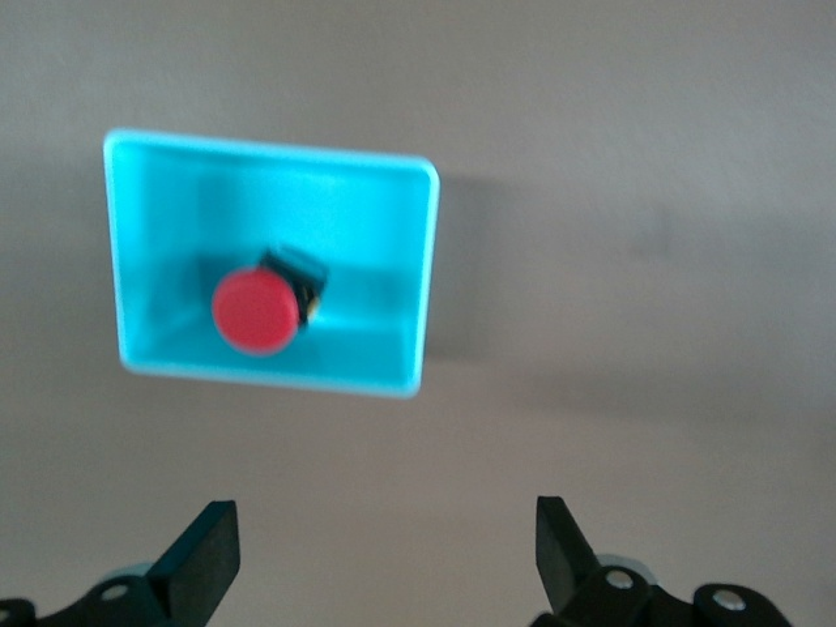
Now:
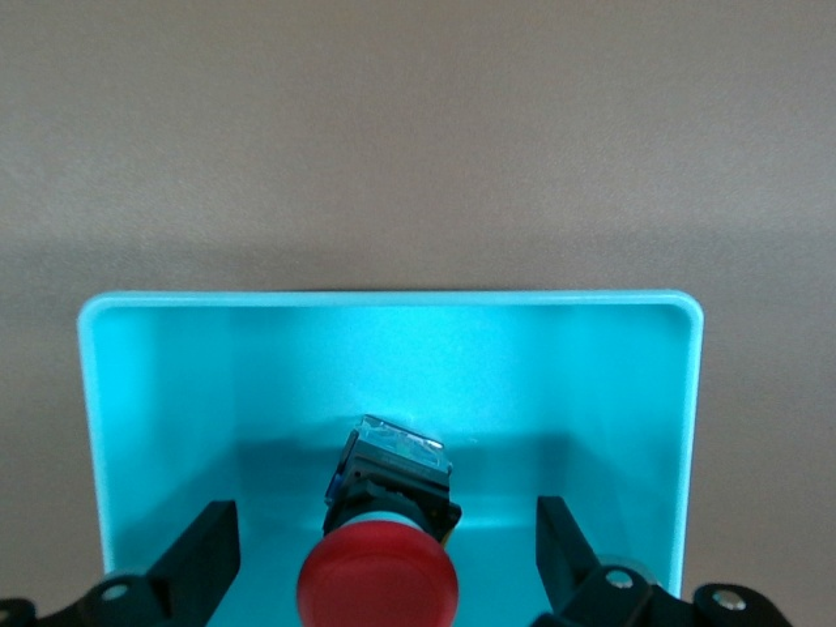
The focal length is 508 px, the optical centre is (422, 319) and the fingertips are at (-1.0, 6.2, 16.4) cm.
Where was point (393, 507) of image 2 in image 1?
[272, 273]
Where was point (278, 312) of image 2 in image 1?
[228, 167]
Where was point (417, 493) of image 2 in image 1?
[294, 276]
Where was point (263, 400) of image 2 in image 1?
[216, 226]
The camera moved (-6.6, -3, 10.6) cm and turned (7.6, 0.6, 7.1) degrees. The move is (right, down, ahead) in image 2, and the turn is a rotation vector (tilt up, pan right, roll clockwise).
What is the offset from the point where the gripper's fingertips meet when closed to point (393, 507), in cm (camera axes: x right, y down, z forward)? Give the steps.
Same point in image 1: (272, 273)
Lens distortion: small
Corrected for the turn = (272, 273) rotated by (-7.6, -0.6, -7.1) degrees = (266, 360)
Shift in y = 360 - 507 = -147 px
Pixels from centre = 360 - 319 = 41 px
Depth = (focal length * move down - pixels from centre * move ahead) / shift = (508 * (-3) - 41 * 10.6) / (-147) = (-1524 - 434.6) / (-147) = -1958.6 / (-147) = 13.3 cm
Right of the camera = (x - centre x) * depth / focal length = (393 - 422) * 13.3 / 508 = -0.8 cm
Down from the camera = (y - centre y) * depth / focal length = (507 - 319) * 13.3 / 508 = 4.9 cm
Offset = (right, down, depth) - fingertips = (-0.8, 4.9, 13.3) - (-1.0, 6.2, 16.4) = (0.2, -1.3, -3.1) cm
Between the fingers? maybe
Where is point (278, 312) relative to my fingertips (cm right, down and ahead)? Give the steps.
Same point in image 1: (228, 167)
Lens distortion: small
Corrected for the turn = (228, 167) rotated by (-7.6, -0.6, -7.1) degrees = (214, 262)
Shift in x = 214 - 278 = -64 px
Pixels from centre = 214 - 422 = -208 px
Depth = (focal length * move right - pixels from centre * move ahead) / shift = (508 * (-6.6) - (-208) * 10.6) / (-64) = (-3352.8 - (-2204.8)) / (-64) = -1148 / (-64) = 17.9 cm
Right of the camera = (x - centre x) * depth / focal length = (278 - 422) * 17.9 / 508 = -5.1 cm
Down from the camera = (y - centre y) * depth / focal length = (312 - 319) * 17.9 / 508 = -0.2 cm
Offset = (right, down, depth) - fingertips = (-5.1, -0.2, 17.9) - (-1.0, 6.2, 16.4) = (-4.1, -6.4, 1.5) cm
Between the fingers? no
